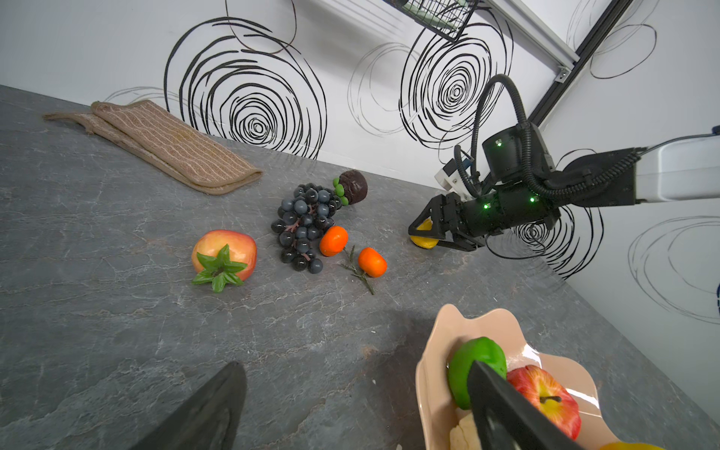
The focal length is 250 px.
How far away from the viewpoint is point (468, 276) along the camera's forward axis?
1.563ft

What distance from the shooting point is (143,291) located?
0.232 metres

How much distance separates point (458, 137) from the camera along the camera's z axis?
0.755 metres

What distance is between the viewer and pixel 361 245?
0.413m

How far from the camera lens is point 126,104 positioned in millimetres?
455

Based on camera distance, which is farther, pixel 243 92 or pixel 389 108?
pixel 389 108

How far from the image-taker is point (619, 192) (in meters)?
0.276

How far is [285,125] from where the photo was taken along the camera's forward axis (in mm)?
574

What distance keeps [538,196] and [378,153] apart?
0.434 m

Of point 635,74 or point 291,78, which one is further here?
point 635,74

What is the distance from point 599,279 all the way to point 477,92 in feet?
1.798

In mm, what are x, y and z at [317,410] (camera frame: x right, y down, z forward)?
(-34, 146, 216)

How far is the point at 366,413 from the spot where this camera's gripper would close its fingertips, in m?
0.173

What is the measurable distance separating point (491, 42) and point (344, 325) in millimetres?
708

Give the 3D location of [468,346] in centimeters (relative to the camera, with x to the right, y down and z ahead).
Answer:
(11.3, 11.2, 25.6)

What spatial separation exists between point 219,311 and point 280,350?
0.230 ft

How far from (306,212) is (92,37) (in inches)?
17.49

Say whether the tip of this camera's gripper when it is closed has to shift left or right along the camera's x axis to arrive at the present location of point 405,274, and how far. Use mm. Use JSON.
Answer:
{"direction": "right", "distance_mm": 78}

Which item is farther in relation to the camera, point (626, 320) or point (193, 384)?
point (626, 320)

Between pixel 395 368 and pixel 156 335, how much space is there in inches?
8.93

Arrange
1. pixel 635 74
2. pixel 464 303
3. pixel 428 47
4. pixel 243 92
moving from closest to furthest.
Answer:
pixel 464 303, pixel 243 92, pixel 428 47, pixel 635 74

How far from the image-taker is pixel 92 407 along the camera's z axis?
0.545 ft

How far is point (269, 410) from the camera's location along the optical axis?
20.3cm

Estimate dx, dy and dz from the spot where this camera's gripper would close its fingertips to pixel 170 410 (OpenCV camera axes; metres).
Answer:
(-0.133, 0.071, 0.086)

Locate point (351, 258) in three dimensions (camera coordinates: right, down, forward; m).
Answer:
(-0.010, 0.041, 0.375)

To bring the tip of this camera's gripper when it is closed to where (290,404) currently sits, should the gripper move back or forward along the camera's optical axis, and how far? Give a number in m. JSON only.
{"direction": "forward", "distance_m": 0.117}

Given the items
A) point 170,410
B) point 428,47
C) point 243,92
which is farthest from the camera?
point 428,47
